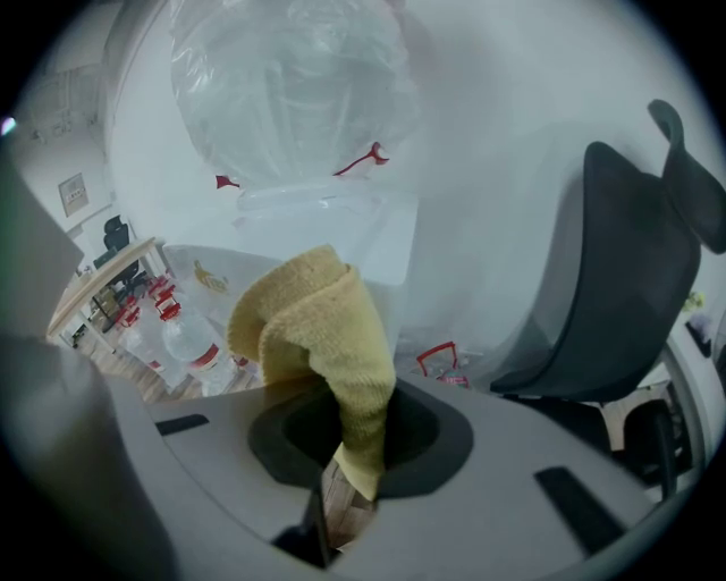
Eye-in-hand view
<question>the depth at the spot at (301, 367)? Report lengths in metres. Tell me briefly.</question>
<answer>It's roughly 0.083 meters from the lens.</answer>
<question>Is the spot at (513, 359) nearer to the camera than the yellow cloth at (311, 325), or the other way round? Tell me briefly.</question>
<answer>The yellow cloth at (311, 325) is nearer.</answer>
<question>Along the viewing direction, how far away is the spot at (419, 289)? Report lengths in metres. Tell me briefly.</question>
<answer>0.378 meters or so.</answer>
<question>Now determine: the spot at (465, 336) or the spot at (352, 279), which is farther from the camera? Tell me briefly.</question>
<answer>The spot at (465, 336) is the more distant one.</answer>
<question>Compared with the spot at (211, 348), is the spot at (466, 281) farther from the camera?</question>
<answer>no</answer>
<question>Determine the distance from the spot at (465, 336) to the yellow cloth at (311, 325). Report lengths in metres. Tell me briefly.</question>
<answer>~0.472 meters</answer>
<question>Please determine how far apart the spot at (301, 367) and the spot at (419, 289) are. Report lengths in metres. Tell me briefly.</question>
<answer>approx 0.334 meters</answer>
